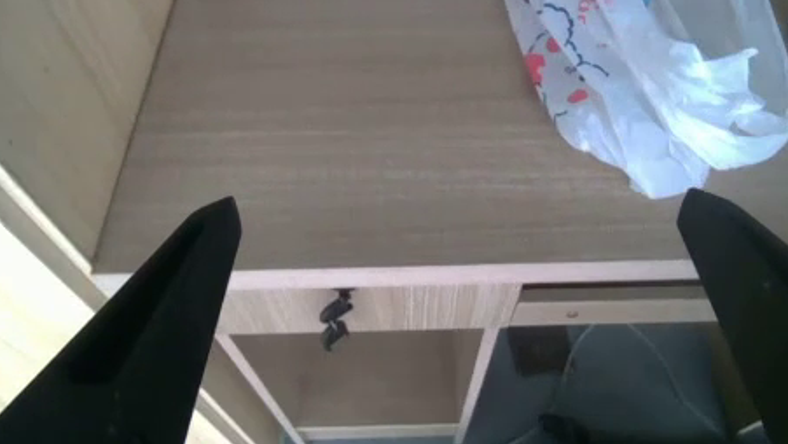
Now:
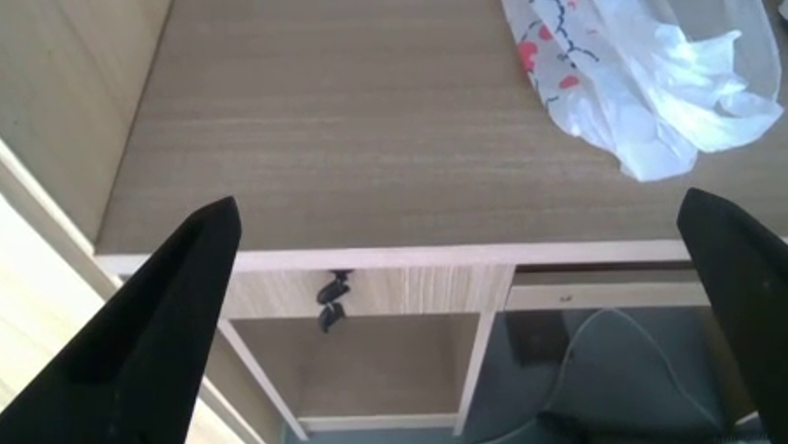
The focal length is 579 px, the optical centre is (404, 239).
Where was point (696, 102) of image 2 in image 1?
[711, 121]
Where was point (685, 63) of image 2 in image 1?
[701, 82]
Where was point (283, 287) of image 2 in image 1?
[285, 304]
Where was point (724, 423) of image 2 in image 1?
[726, 432]
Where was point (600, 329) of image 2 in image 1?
[601, 339]
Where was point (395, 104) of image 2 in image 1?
[400, 117]
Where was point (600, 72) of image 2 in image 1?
[610, 87]
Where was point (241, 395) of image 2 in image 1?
[241, 408]
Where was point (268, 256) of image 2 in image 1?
[269, 274]
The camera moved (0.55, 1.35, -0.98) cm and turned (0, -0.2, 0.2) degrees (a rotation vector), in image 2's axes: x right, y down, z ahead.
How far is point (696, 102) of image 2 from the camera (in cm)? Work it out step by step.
Match in image 1: (711, 121)
Lens distortion: small
Corrected for the turn = (711, 121) rotated by (0, 0.2, -0.2) degrees = (713, 120)
Shift in y = 120 - 102 = 18 px
Pixels from centre = 120 - 239 = -119 px
Depth = (focal length * move down - pixels from centre * move ahead) / shift = (579 * 1.35 - (-119) * (-0.98)) / 18 = (781.65 - 116.62) / 18 = 665.03 / 18 = 36.9 cm
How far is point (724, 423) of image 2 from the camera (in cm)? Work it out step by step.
Match in image 1: (726, 432)
Lens distortion: small
Corrected for the turn = (726, 432) rotated by (0, 0.2, -0.2) degrees = (729, 431)
Shift in y = 431 - 423 = 8 px, too small to triangulate
Estimated depth: about 102.1 cm
